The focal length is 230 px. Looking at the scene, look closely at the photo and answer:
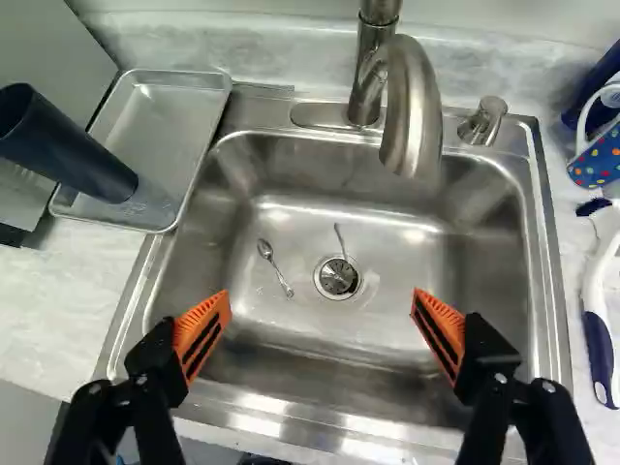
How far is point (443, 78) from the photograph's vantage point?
1.297 feet

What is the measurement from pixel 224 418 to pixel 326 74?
562mm

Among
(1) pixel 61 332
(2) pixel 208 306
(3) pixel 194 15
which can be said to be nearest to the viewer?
(2) pixel 208 306

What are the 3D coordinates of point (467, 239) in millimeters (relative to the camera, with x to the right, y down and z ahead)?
(288, -5, 447)

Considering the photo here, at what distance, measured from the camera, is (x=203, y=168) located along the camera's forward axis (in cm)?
39.8

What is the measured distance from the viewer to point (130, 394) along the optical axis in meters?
0.10

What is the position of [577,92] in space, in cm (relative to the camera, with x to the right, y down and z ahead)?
(43.6, -25.2, 36.8)

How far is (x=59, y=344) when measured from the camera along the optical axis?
1.053 ft

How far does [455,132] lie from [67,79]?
646 millimetres

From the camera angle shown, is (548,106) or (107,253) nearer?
(107,253)

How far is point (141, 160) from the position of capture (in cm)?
41.1

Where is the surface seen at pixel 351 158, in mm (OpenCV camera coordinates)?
(61, -157, 433)

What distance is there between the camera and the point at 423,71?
0.578ft

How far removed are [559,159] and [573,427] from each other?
1.543 ft

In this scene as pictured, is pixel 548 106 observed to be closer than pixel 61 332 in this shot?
No

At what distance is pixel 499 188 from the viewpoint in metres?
0.38

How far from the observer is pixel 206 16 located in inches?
14.90

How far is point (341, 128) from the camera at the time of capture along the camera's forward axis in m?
0.40

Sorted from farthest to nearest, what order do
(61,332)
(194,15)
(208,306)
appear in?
(194,15)
(61,332)
(208,306)

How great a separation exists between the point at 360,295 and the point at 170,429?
18.56 inches

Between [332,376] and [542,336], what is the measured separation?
1.036ft

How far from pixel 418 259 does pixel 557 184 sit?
0.27 metres
